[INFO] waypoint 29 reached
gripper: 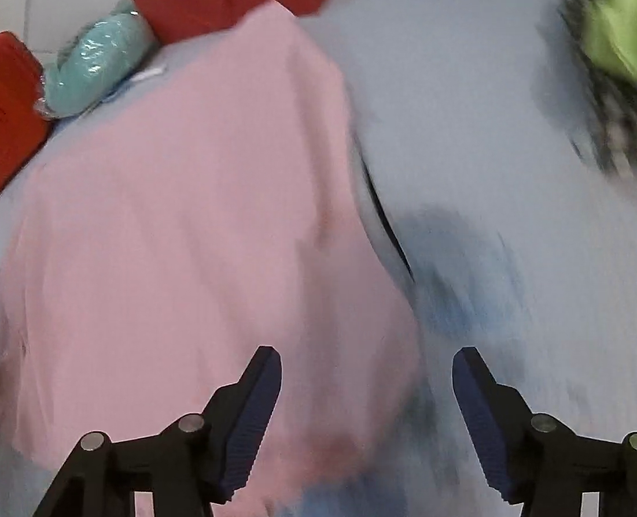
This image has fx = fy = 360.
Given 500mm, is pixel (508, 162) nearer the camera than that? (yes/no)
yes
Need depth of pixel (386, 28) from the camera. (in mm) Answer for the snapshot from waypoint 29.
304mm
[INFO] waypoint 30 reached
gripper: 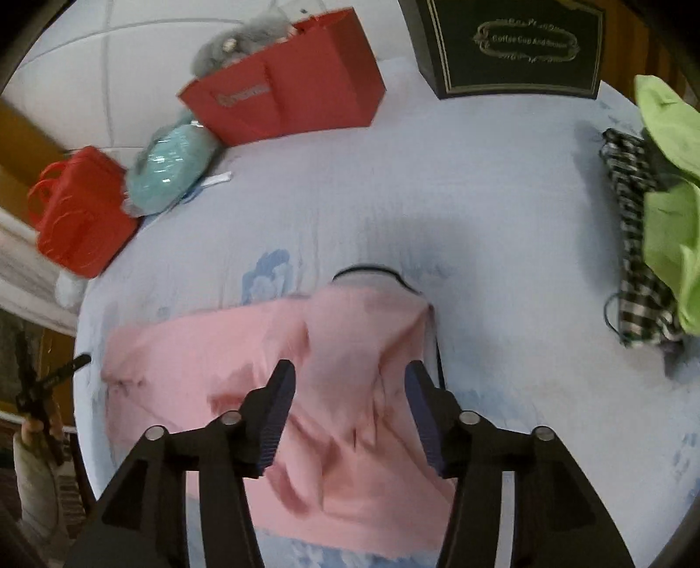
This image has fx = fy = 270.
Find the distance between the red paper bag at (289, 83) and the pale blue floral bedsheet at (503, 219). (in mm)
251mm
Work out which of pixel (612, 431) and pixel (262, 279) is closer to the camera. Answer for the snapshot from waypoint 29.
pixel (612, 431)
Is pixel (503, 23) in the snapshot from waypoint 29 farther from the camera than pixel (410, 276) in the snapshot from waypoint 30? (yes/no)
yes
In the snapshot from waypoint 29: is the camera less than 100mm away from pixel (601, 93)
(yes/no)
no
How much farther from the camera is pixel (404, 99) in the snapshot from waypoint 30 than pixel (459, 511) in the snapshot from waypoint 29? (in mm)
147mm
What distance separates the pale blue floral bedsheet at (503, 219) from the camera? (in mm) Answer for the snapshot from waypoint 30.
195mm
